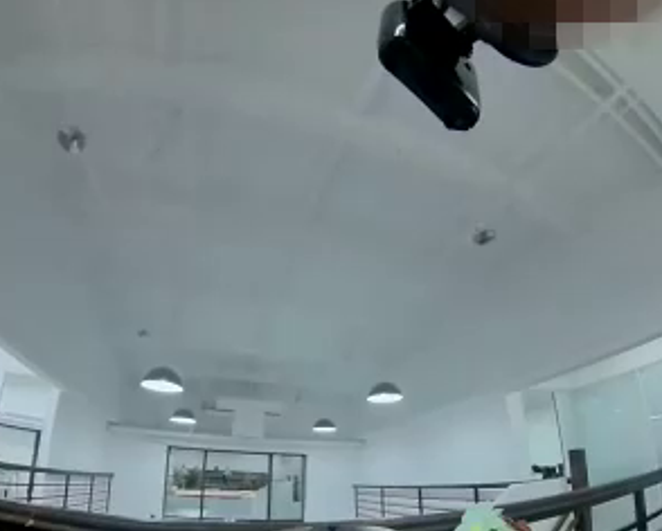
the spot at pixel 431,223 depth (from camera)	3.59 metres
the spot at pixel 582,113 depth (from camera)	2.40 metres
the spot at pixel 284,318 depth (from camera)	5.06 metres
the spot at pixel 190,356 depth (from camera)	5.97 metres
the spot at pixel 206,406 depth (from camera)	6.23 metres
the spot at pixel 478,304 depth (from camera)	4.76 metres
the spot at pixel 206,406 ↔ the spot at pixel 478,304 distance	5.44 metres
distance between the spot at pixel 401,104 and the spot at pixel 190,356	5.45 metres
